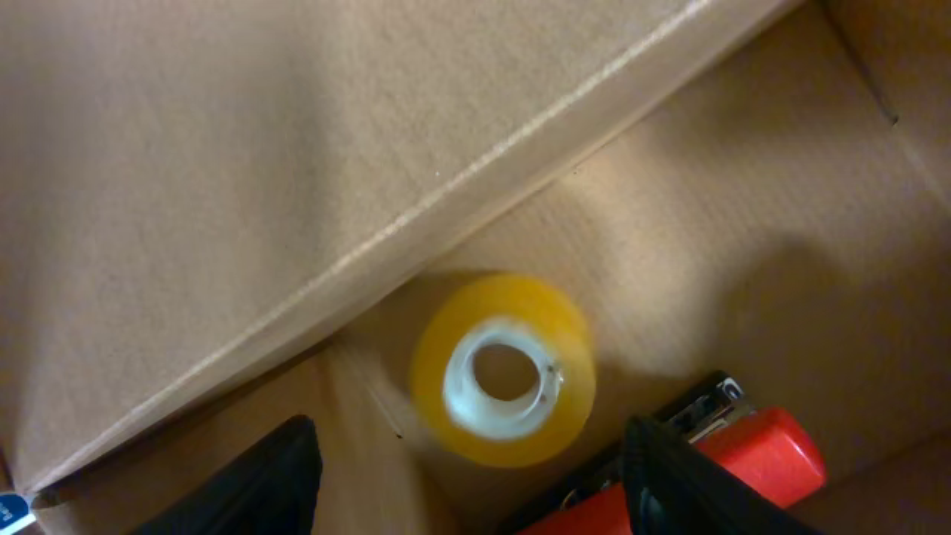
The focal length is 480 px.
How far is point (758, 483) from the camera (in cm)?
11.3
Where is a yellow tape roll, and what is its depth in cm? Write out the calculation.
Pixel: (507, 311)
Opposite edges: (465, 455), (549, 287)
Size in pixels = sqrt((549 - 465)^2 + (455 - 287)^2) = 188 px
True size ≈ 6.3 cm
Depth = focal length * true size / size in pixels = 480 * 6.3 / 188 = 16.1 cm
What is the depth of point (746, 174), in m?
0.15
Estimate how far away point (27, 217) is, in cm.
7.5
